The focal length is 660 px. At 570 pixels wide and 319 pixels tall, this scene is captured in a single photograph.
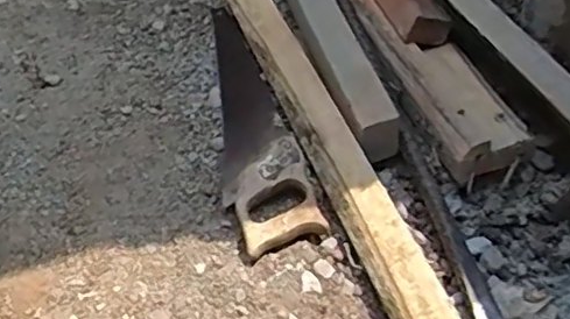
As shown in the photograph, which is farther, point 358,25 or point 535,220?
point 358,25

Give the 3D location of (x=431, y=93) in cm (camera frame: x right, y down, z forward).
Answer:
(17.1, -7.7, 77.9)

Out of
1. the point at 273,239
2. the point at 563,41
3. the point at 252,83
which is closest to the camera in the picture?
the point at 273,239

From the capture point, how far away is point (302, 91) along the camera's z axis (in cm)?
81.3

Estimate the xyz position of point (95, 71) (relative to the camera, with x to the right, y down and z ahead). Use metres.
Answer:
(-0.256, -0.119, 0.888)

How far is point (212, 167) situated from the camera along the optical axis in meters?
0.785

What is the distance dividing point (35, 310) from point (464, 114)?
50.1 centimetres

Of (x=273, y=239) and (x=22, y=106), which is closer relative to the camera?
(x=273, y=239)

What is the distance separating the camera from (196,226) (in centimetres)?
73.7

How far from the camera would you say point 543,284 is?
28.68 inches

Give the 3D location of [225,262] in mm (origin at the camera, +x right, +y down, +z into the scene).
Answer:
(-63, 109, 700)

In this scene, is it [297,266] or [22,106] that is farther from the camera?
[22,106]

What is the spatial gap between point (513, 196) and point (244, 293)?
0.344 meters

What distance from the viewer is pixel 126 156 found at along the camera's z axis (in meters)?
0.792

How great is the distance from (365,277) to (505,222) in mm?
207

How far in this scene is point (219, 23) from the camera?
96.0cm

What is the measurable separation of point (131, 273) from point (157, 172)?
0.460 ft

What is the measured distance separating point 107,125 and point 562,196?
0.551m

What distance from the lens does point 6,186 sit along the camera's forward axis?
0.748 m

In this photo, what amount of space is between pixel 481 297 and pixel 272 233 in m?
0.221

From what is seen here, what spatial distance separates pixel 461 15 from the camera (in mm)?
804

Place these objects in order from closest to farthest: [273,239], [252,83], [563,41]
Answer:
[273,239] → [563,41] → [252,83]

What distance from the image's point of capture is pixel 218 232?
2.395 feet
